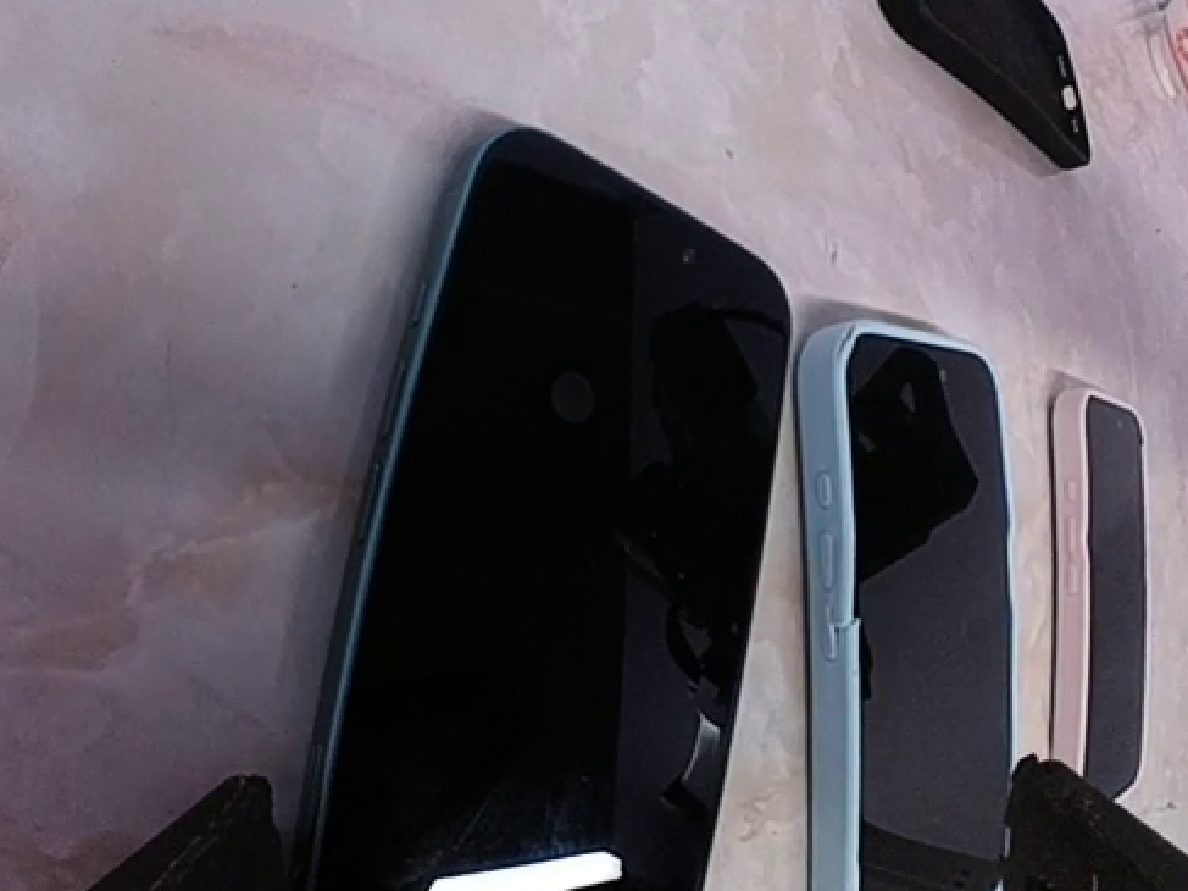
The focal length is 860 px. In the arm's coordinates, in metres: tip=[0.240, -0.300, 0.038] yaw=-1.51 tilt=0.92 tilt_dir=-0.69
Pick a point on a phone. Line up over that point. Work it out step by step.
Phone: at (528, 699)
Going straight down, the gripper lands at: (509, 782)
Offset right in the picture ≈ 0.004 m
Offset up in the picture ≈ 0.013 m
Picture right, in the arm's axes = (cos(yaw), sin(yaw)) = (cos(-1.51), sin(-1.51)) = (0.061, -0.998)
Picture up, in the arm's axes = (-sin(yaw), cos(yaw)) = (0.998, 0.061)
Move = offset right · picture right + offset up · picture up = 0.004 · (0.061, -0.998) + 0.013 · (0.998, 0.061) = (0.013, -0.003) m
New position = tip + move = (0.240, -0.300) + (0.013, -0.003) = (0.253, -0.303) m
Distance to move = √(0.013² + (-0.003)²) = 0.013 m
Lined up already (within 0.02 m)? 0.013 < 0.02, so yes
